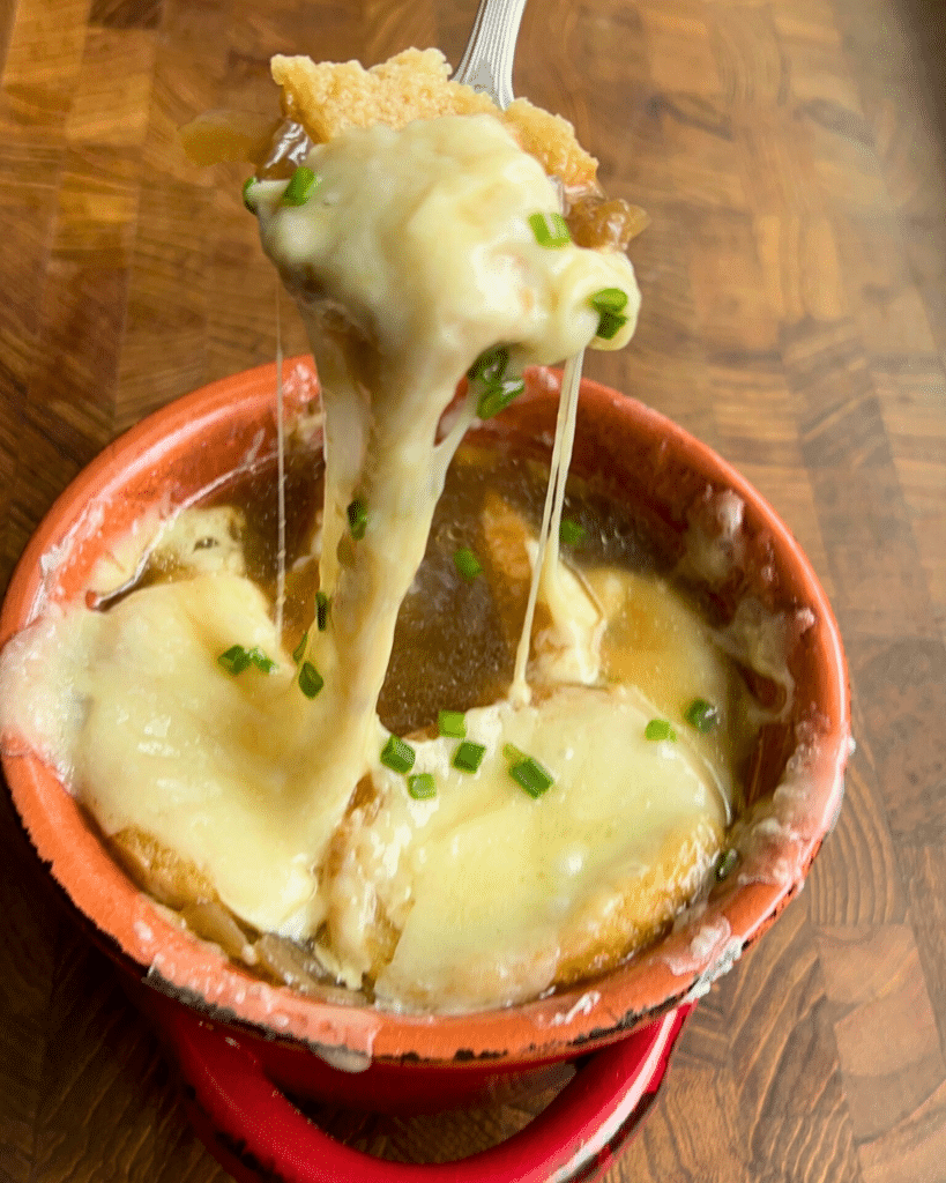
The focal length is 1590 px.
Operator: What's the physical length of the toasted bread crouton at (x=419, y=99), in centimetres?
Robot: 3.9 centimeters.
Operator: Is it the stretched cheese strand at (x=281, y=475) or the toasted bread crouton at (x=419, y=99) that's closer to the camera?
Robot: The toasted bread crouton.
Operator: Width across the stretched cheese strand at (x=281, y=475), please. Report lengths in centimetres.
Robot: 0.1 centimeters.
